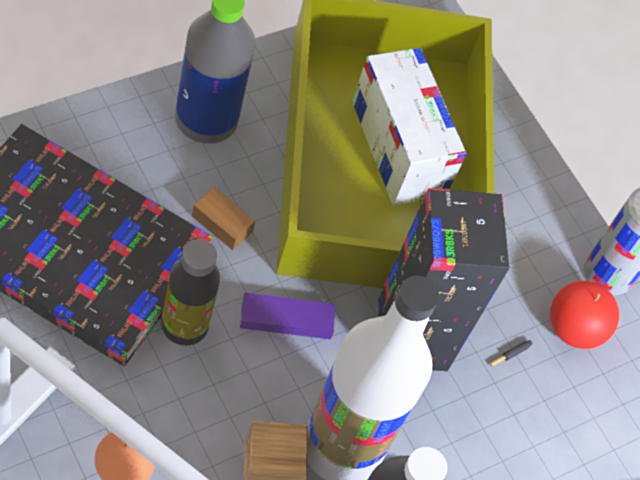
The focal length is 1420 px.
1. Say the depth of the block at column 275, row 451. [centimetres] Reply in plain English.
The block at column 275, row 451 sits about 124cm away.
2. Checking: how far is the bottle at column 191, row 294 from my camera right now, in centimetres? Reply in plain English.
Depth: 125cm.
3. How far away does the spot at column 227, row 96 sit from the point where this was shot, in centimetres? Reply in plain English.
Somewhere near 138cm.
